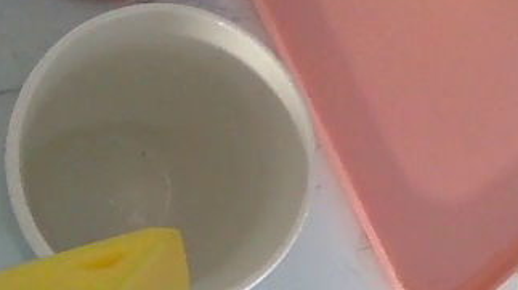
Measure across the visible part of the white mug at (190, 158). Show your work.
Actual span: about 7.9 cm
Edges: (20, 95), (306, 201)
Span in the image = sqrt((306 - 20)^2 + (201 - 95)^2) = 305 px
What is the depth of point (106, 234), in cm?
23.6
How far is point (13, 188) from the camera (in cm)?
14.0
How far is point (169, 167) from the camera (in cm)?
24.9
